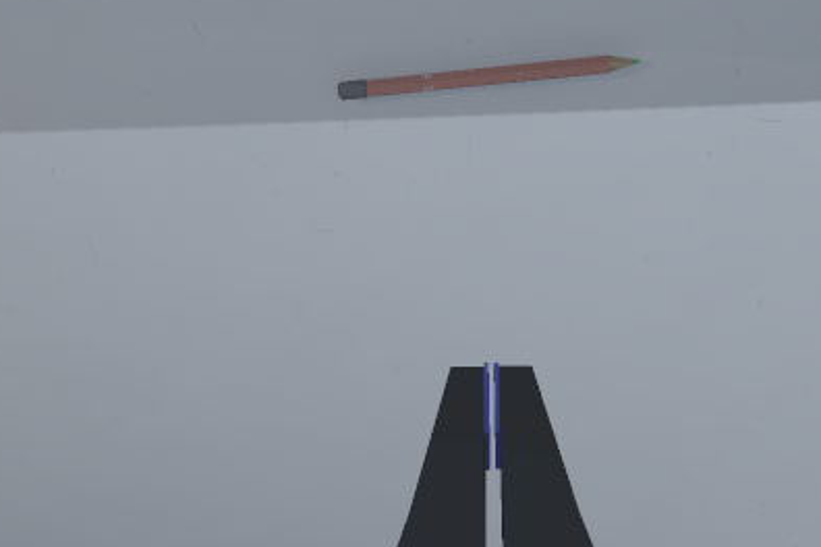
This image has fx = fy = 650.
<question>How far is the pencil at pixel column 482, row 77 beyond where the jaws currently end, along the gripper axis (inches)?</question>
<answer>approximately 8 inches</answer>
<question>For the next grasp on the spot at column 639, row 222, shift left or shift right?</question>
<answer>right</answer>
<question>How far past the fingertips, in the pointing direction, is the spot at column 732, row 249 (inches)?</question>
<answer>approximately 8 inches</answer>
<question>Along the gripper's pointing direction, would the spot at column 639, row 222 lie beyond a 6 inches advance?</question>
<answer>yep</answer>
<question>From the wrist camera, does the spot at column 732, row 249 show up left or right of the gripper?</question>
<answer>right</answer>
